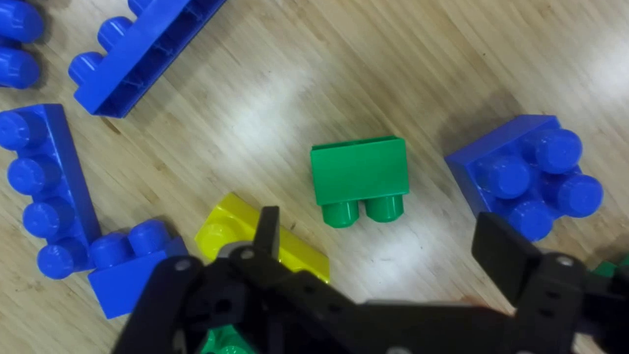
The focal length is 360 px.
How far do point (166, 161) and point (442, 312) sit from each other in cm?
24.6

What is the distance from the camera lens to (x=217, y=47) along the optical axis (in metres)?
0.263

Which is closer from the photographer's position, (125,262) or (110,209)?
(125,262)

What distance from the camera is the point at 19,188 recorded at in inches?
9.99

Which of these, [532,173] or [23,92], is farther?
[23,92]

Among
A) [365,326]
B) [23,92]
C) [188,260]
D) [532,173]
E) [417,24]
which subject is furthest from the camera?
[23,92]

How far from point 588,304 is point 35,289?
1.267ft

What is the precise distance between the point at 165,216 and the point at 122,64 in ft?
0.392

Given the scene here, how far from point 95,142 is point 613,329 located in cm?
32.4

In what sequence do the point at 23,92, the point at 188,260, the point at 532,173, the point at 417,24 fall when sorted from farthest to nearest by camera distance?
1. the point at 23,92
2. the point at 417,24
3. the point at 532,173
4. the point at 188,260

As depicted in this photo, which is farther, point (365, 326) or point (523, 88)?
point (523, 88)

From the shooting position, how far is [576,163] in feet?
0.704

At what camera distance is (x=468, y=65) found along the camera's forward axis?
0.258 metres

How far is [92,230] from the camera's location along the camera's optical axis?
0.944 feet

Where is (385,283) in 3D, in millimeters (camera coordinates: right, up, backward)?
(59, -87, -298)

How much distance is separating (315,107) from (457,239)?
15.3 centimetres

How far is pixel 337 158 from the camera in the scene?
239 millimetres

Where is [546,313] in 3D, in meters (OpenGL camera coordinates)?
(0.055, -0.032, -0.085)

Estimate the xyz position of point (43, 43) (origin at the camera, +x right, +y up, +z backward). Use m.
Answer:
(-0.201, 0.100, -0.268)

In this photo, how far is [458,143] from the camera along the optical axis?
271 mm

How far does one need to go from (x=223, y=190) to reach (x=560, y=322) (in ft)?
0.796

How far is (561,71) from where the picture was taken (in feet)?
0.843

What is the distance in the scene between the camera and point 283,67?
26.4 centimetres
